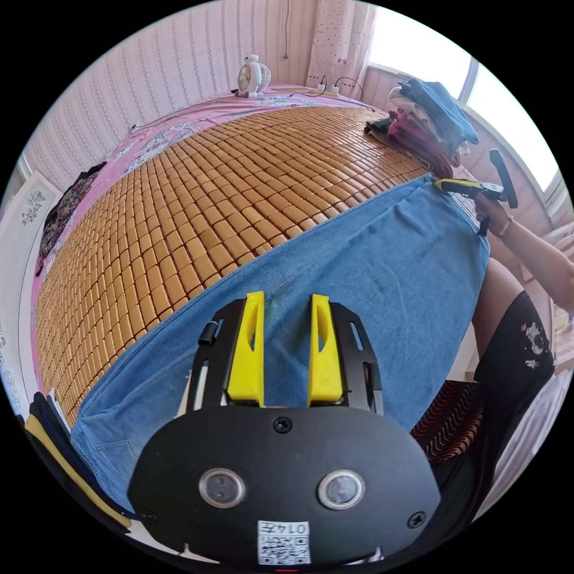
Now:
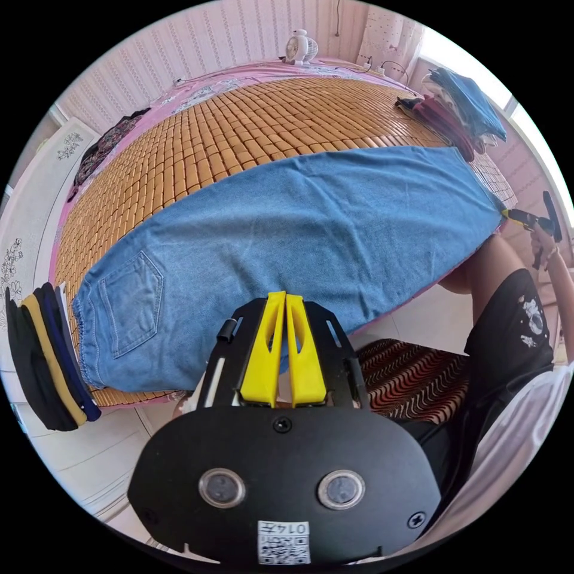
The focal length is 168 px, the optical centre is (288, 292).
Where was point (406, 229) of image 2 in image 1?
[426, 324]
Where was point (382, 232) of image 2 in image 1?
[407, 340]
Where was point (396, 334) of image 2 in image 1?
hidden
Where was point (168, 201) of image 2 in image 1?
[138, 332]
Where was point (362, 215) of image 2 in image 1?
[386, 329]
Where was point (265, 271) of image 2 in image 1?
hidden
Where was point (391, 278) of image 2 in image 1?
[417, 386]
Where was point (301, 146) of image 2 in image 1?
[289, 226]
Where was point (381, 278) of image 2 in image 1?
[409, 391]
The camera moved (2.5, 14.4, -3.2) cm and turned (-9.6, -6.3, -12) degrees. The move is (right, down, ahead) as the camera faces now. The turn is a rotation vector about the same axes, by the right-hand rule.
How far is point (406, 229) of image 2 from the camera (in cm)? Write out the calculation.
In image 1: (426, 324)
Lens distortion: too large to triangulate
Depth by eye ≈ 19.8 cm
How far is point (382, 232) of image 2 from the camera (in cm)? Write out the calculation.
In image 1: (407, 340)
Lens distortion: too large to triangulate
Depth by eye ≈ 19.8 cm
